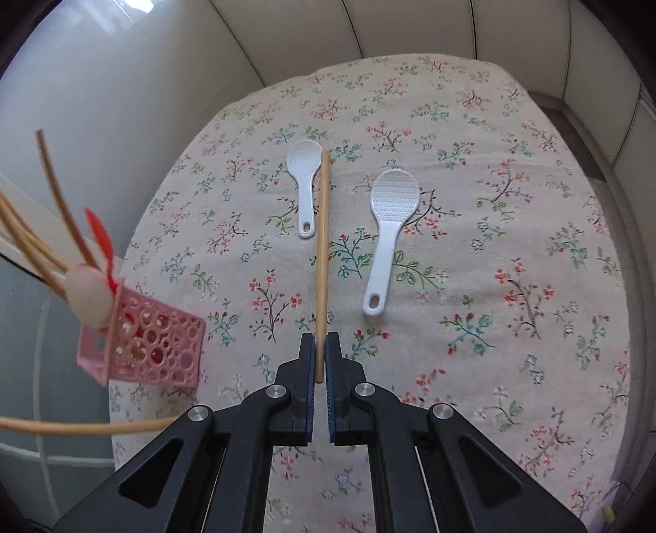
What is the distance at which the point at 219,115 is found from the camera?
0.41 meters

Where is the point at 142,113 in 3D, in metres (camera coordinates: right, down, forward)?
(-0.404, -0.371, 0.370)

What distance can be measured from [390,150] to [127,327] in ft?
0.94

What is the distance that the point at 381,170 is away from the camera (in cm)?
22.6

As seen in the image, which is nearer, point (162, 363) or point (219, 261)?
point (162, 363)

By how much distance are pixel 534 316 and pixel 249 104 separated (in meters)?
0.52

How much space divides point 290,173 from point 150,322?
0.21 m

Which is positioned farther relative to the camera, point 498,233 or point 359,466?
point 498,233

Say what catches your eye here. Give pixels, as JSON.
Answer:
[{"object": "pale chopstick", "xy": [322, 245]}]

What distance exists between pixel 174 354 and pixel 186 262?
119 millimetres

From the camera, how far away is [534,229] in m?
0.15

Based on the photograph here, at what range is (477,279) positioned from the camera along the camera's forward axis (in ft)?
0.52

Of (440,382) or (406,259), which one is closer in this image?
(440,382)

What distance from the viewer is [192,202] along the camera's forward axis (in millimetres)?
311

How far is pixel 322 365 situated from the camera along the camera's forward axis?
0.11 meters

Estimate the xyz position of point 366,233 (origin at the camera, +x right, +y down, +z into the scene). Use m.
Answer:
(0.038, -0.036, 0.204)

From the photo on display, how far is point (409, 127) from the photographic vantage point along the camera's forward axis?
23.9 cm

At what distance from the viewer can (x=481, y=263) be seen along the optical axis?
6.32 inches
